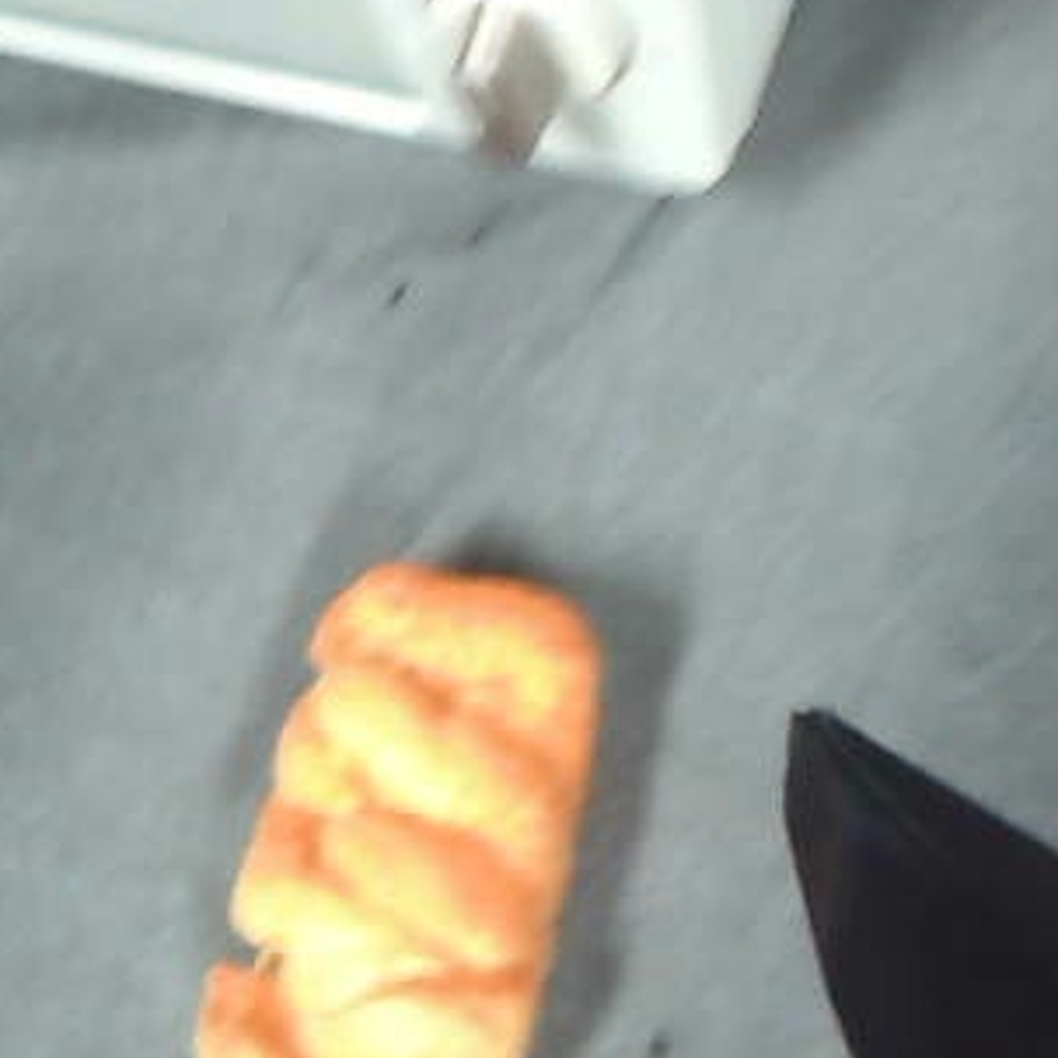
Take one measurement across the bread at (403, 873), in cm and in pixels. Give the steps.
Physical span ≈ 5.7 cm
Opposite edges: (251, 835), (556, 913)
Apparent span = √((556 - 251)² + (913 - 835)²) = 315 px
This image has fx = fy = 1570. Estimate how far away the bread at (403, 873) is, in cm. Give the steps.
Distance = focal length × physical span / apparent span = 1570 × 5.7 / 315 = 28.4 cm
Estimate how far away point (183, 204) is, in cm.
38.6
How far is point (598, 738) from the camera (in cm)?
31.3
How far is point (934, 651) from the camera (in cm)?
30.0
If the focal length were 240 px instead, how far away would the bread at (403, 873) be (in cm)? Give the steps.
Distance = focal length × physical span / apparent span = 240 × 5.7 / 315 = 4.3 cm
